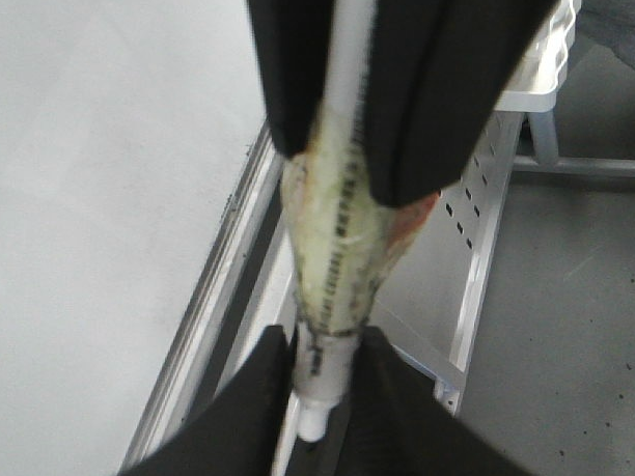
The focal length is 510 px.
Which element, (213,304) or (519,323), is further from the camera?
(519,323)

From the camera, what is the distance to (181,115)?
0.185 m

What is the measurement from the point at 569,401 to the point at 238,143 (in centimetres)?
82.5

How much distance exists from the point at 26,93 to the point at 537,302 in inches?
36.09

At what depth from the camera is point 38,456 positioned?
158 millimetres

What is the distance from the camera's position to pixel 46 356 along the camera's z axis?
0.155 metres

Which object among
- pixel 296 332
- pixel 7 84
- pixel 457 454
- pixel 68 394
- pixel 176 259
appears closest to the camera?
pixel 457 454

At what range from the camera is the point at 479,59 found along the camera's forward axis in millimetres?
64

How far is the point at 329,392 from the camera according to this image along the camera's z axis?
10.9cm

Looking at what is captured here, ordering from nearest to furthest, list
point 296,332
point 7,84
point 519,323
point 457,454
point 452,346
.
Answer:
point 457,454 → point 296,332 → point 7,84 → point 452,346 → point 519,323

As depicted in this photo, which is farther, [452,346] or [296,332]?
[452,346]

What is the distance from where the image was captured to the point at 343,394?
116mm

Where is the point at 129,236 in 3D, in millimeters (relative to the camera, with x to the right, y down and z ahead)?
(-63, 0, 174)

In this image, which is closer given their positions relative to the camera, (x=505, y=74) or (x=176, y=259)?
(x=505, y=74)

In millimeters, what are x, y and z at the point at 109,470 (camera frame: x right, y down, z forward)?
(-72, 80, 182)

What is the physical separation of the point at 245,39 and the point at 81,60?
0.075m

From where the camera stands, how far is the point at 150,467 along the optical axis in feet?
0.211

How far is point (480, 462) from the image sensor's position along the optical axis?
6.7cm

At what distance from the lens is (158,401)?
19.6 cm

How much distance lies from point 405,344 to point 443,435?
0.327 meters

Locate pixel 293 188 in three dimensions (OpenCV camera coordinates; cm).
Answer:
(-0.4, -0.9, 8.7)

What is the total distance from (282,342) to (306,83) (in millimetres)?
51

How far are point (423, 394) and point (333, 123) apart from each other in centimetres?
4.6
